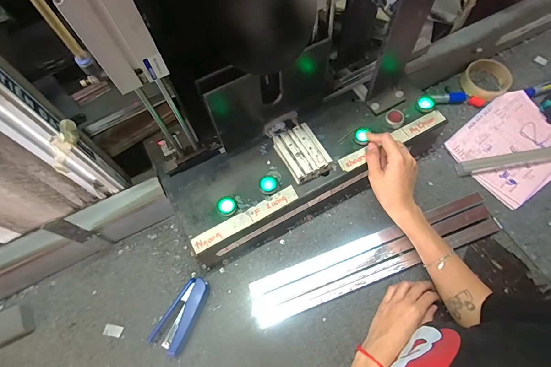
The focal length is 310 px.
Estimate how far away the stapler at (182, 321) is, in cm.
46.9
